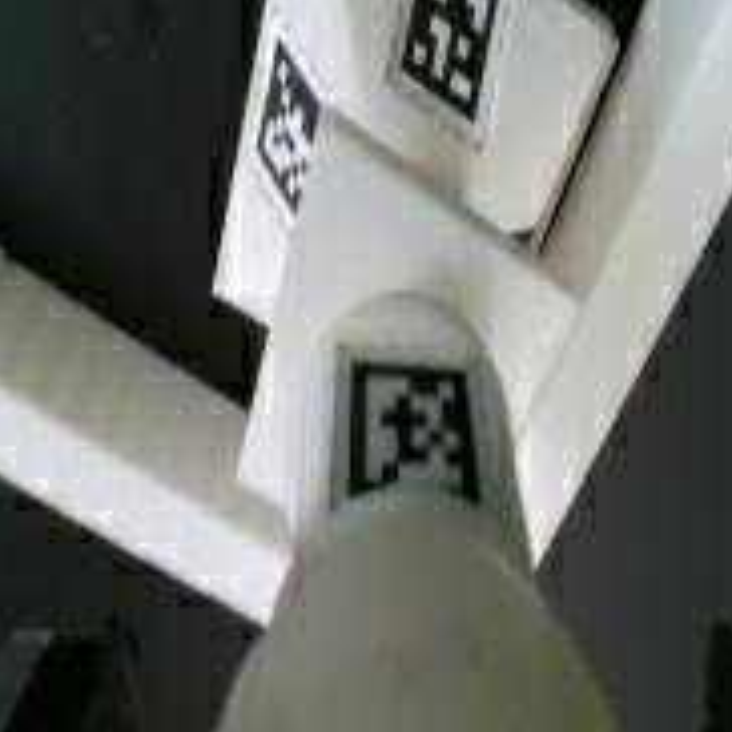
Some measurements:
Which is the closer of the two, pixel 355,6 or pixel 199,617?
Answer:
Pixel 355,6
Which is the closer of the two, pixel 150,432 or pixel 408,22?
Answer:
Pixel 408,22
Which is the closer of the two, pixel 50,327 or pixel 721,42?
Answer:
Pixel 721,42
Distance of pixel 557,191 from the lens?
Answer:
Approximately 6.8 in
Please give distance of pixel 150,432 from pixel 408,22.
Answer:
Approximately 4.2 in
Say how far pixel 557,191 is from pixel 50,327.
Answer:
Approximately 6.1 in
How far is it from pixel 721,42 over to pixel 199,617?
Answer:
Approximately 8.4 in
